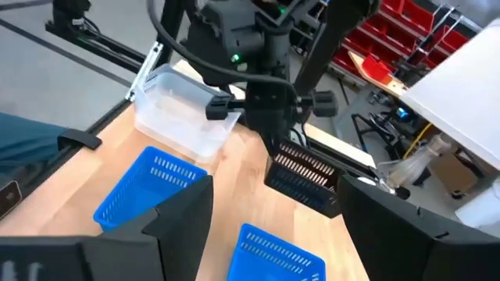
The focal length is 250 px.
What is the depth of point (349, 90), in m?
4.025
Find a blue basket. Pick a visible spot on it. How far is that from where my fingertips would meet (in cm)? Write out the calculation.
Where the fingertips would meet: pixel (275, 185), depth ≈ 10.9 cm
Blue basket: pixel (158, 175), depth ≈ 43.4 cm
Ahead = object depth − fingertip depth = 43.4 − 10.9 = 32.5 cm
Right of the fingertips ≈ -16.8 cm
Down from the fingertips ≈ 3.9 cm
Distance = √(ahead² + right² + down²) = √(32.5² + (-16.8)² + 3.9²) = 36.8 cm
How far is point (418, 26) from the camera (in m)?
3.462
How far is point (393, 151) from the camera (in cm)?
299.1
